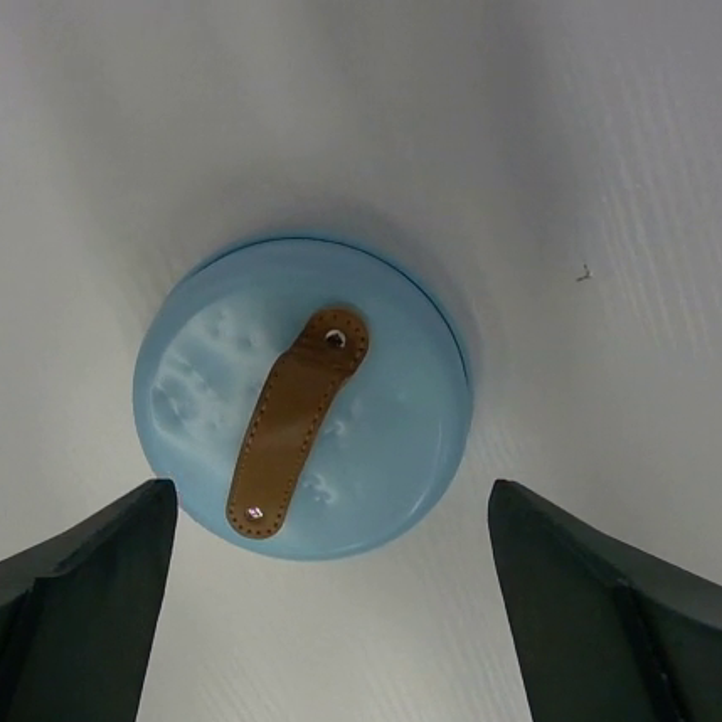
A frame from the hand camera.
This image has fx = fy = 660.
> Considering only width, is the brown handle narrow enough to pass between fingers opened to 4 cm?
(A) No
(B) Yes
B
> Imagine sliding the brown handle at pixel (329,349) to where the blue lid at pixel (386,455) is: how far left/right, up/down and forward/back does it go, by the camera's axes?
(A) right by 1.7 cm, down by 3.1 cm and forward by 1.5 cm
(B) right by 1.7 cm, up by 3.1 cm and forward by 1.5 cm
A
